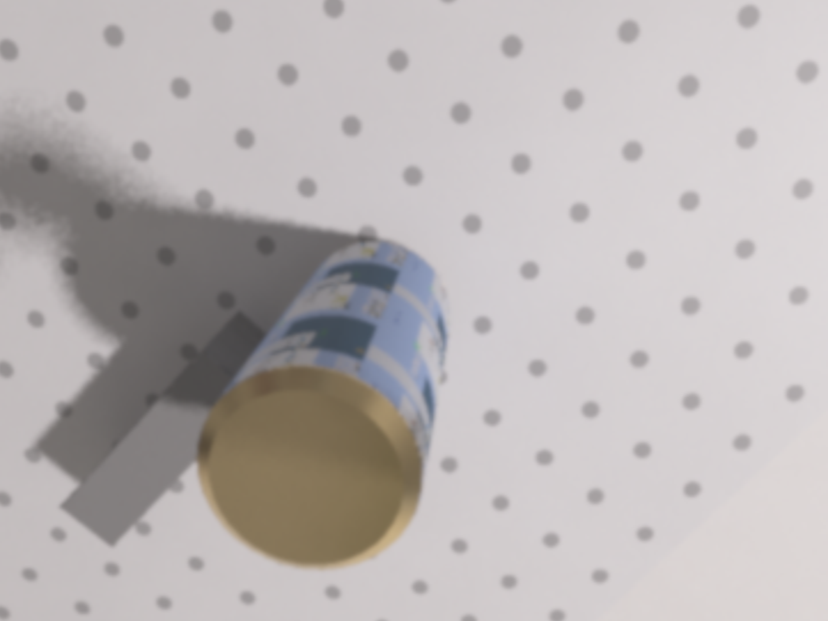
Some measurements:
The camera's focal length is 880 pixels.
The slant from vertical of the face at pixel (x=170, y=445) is 90°.
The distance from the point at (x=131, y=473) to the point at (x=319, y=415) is 13.9 cm.
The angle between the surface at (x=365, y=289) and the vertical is 0°.
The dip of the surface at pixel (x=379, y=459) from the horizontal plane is 0°.
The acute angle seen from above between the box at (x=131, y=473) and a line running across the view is 47°.
